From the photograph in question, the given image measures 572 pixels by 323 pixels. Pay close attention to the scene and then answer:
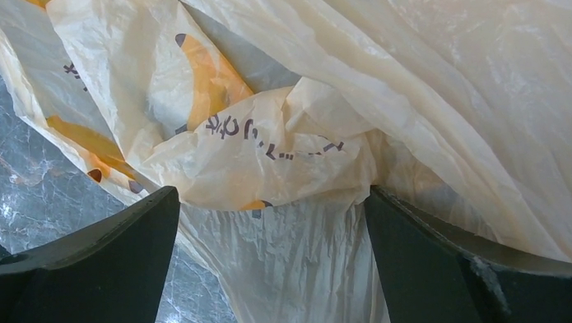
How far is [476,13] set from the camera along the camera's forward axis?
13.9 centimetres

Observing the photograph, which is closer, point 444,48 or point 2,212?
point 444,48

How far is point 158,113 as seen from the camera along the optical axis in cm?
17.1

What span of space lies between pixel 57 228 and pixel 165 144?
0.103m

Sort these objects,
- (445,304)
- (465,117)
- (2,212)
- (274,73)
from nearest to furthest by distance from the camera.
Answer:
(445,304) → (465,117) → (274,73) → (2,212)

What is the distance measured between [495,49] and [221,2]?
4.31 inches

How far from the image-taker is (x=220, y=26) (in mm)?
168

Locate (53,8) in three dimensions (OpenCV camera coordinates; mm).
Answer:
(-110, -72, 161)

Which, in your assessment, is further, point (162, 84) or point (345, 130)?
point (162, 84)

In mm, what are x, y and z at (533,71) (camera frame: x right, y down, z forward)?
(93, -34, 135)

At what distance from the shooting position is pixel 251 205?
149mm

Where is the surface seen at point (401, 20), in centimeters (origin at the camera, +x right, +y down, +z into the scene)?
(4.7, -5.8, 14.5)

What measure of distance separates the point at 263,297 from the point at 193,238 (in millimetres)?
43

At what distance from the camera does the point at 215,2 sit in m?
0.145

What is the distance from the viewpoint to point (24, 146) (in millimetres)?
210

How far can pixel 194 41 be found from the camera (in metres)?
0.164

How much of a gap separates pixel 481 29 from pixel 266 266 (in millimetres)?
134

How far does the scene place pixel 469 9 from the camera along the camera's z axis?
139 millimetres

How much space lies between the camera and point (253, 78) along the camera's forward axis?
16.8cm

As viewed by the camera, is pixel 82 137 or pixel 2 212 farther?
pixel 2 212

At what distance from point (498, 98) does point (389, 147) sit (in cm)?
4.4

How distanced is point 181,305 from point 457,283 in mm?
148

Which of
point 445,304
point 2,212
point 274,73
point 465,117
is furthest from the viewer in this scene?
point 2,212
